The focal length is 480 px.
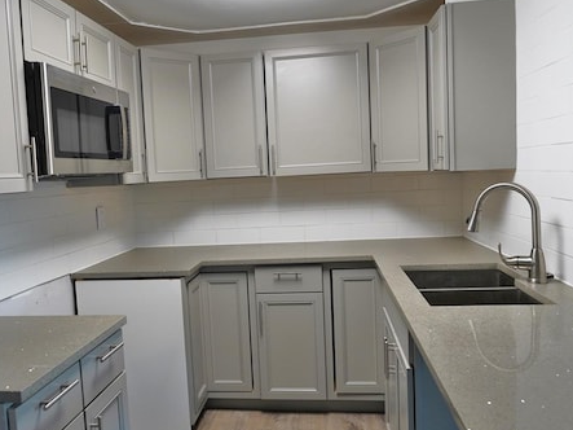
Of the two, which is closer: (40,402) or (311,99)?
(40,402)

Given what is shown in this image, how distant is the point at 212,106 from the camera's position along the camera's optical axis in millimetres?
2972

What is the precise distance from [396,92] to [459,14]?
55 centimetres

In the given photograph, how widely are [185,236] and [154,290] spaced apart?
914mm

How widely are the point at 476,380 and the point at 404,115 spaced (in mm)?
1969

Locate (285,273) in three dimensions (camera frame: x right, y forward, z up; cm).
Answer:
(-1, 276, -34)

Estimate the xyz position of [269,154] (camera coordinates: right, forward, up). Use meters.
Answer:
(-0.11, 2.98, 0.37)

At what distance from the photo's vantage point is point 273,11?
274 centimetres

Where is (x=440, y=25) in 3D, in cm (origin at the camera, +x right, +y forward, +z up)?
(77, 246, 96)

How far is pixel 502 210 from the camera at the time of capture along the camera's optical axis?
2.55 m

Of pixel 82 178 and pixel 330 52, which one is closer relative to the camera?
pixel 82 178

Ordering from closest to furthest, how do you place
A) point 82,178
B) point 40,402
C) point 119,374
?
point 40,402 → point 119,374 → point 82,178

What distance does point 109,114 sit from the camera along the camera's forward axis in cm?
227

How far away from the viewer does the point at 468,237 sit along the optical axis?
10.3 ft

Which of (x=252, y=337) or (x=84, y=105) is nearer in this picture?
(x=84, y=105)

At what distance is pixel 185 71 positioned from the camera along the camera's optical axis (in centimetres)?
293

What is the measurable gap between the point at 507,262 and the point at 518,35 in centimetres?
111

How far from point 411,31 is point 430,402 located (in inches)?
77.4

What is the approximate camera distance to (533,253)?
77.0 inches

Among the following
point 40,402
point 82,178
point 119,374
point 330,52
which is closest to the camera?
point 40,402

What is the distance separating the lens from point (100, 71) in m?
2.33

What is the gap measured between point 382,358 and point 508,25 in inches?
72.8

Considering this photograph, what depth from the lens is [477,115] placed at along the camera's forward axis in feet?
7.95
